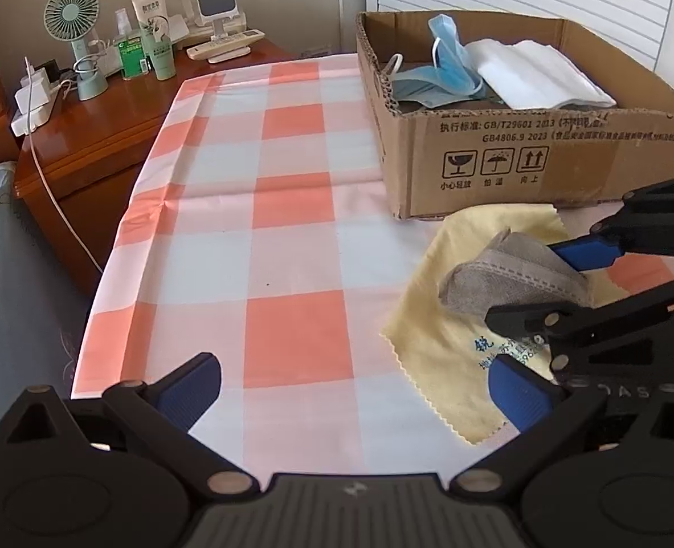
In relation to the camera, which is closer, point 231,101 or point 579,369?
point 579,369

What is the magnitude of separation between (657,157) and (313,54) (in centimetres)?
96.2

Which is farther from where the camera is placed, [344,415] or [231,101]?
[231,101]

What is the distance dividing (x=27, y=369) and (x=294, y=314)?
0.381 m

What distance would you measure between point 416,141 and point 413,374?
124 millimetres

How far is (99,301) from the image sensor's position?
0.251 metres

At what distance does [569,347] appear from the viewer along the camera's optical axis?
0.147 metres

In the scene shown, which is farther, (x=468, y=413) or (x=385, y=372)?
(x=385, y=372)

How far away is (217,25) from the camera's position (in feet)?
2.147

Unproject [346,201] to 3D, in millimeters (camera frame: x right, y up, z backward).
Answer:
(7, 50, -290)

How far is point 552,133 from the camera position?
0.726ft

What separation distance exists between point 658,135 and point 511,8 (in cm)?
51.0

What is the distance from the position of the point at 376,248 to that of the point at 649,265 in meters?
0.190

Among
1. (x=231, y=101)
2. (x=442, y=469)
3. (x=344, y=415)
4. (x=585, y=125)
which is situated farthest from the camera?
(x=231, y=101)

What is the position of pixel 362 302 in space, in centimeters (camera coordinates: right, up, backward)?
(1.4, -1.6, -23.6)

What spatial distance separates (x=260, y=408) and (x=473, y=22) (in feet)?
1.406

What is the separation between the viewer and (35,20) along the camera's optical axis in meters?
0.590

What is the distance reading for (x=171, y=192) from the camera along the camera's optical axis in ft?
0.998

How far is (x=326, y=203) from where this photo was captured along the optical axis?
291 millimetres

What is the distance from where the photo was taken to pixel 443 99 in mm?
323

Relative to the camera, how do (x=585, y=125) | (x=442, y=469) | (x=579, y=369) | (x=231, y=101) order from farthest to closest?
(x=231, y=101)
(x=585, y=125)
(x=442, y=469)
(x=579, y=369)

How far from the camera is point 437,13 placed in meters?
0.378

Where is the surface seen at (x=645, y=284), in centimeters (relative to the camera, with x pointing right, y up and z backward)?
(19.9, -0.9, -22.1)
